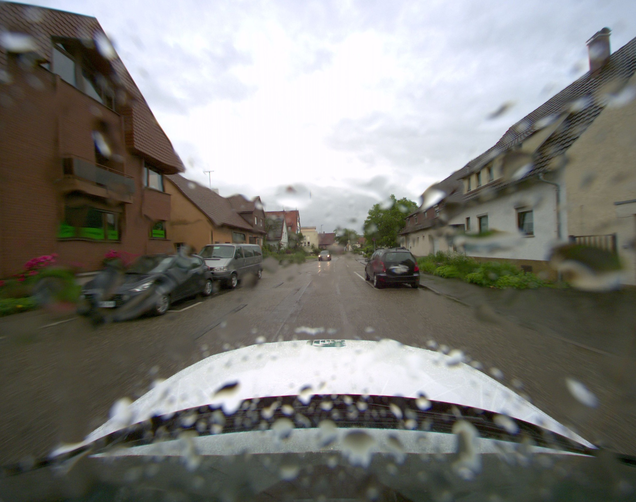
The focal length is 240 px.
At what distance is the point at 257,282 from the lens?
38.4 feet

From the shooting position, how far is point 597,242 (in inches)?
323

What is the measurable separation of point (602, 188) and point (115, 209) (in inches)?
764

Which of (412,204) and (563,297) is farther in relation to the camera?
(412,204)

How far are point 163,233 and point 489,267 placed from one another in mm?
16728

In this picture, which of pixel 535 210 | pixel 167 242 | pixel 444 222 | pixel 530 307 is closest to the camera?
pixel 530 307

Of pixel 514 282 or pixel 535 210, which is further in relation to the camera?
pixel 535 210

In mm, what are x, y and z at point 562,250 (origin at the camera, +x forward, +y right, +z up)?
(8501, 8577, -46)

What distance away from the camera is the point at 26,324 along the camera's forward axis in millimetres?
4977

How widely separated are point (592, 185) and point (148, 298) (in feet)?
46.0

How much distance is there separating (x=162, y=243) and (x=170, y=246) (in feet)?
2.25

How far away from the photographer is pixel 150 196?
1311 centimetres

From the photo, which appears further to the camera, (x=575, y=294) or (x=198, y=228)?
(x=198, y=228)

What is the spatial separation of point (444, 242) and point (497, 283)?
406 inches

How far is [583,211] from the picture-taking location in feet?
27.0

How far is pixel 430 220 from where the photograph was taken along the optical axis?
22708 millimetres

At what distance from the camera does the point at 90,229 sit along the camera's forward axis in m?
10.1

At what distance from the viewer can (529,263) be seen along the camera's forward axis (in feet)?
32.9

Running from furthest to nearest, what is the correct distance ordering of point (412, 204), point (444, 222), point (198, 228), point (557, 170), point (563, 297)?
1. point (412, 204)
2. point (198, 228)
3. point (444, 222)
4. point (557, 170)
5. point (563, 297)

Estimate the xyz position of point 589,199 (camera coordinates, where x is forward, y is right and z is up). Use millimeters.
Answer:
(8242, 9246, 1717)

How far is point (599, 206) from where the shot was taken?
821cm

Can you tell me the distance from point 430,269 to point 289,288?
28.2ft

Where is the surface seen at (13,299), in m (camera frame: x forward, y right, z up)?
(6.21, -8.07, -1.29)
